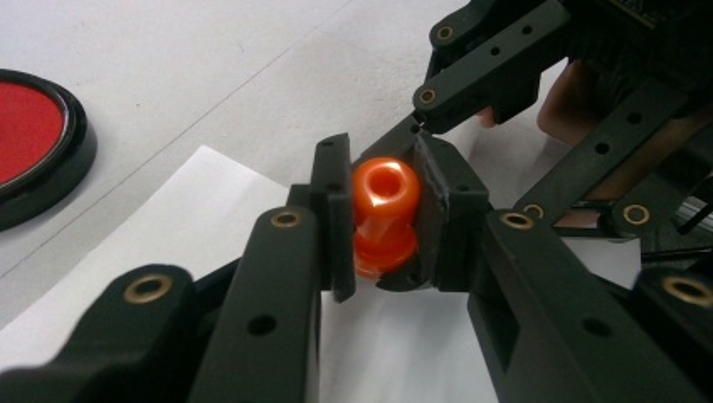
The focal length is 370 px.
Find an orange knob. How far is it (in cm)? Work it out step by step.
Position in the image: (387, 188)
Endpoints: (386, 158), (386, 271)
Span in the image = 271 - 158 = 113 px
True span ~ 3.0 cm
Depth = focal length * true span / span in the image = 370 * 3.0 / 113 = 9.8 cm
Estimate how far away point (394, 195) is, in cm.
9.0
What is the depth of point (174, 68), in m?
0.176
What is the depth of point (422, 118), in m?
0.120
